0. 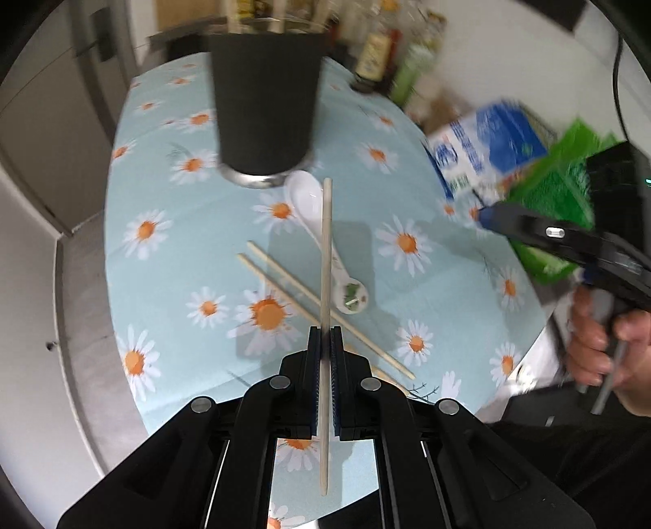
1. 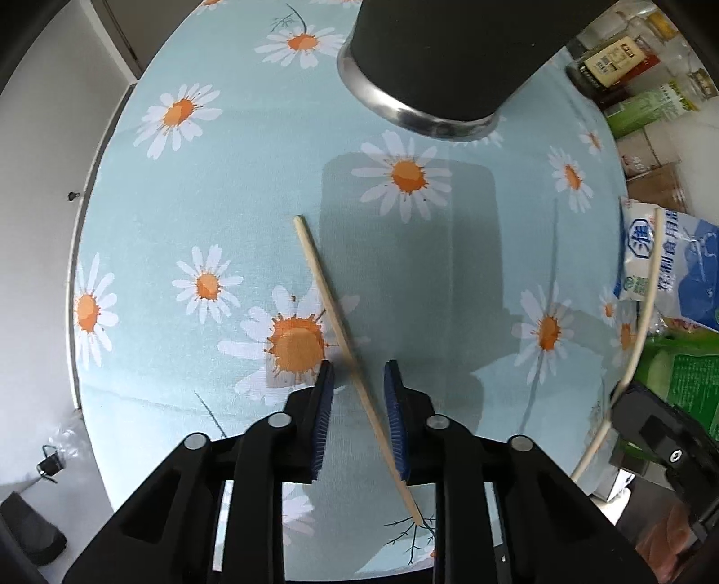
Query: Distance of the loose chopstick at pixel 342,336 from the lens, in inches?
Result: 5.2 inches
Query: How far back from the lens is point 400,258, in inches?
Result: 5.4 inches
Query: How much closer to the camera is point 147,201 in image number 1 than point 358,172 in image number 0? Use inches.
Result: 6.8 inches
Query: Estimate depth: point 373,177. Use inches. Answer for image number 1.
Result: 5.3 inches
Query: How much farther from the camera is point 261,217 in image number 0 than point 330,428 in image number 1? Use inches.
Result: 4.3 inches
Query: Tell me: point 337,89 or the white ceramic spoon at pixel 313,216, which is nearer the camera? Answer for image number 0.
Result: The white ceramic spoon at pixel 313,216
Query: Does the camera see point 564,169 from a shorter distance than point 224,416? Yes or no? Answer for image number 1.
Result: No
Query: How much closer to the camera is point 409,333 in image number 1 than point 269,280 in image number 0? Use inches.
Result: 3.1 inches
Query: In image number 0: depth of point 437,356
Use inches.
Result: 8.4 inches
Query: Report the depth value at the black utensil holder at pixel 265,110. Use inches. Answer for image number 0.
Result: 6.9 inches
